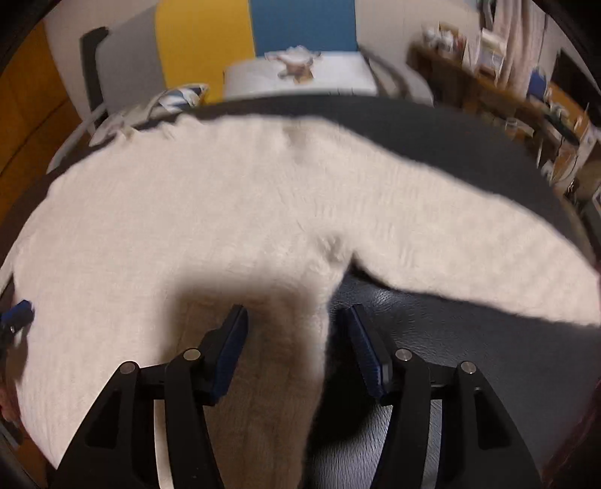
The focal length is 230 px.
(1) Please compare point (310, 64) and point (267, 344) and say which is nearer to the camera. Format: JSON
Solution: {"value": "point (267, 344)"}
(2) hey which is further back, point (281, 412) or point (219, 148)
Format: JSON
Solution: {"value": "point (219, 148)"}
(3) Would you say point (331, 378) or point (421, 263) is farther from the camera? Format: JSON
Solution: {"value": "point (421, 263)"}
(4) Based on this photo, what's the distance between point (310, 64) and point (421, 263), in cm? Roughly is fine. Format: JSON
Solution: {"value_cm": 68}
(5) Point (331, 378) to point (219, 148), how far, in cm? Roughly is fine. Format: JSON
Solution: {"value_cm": 21}
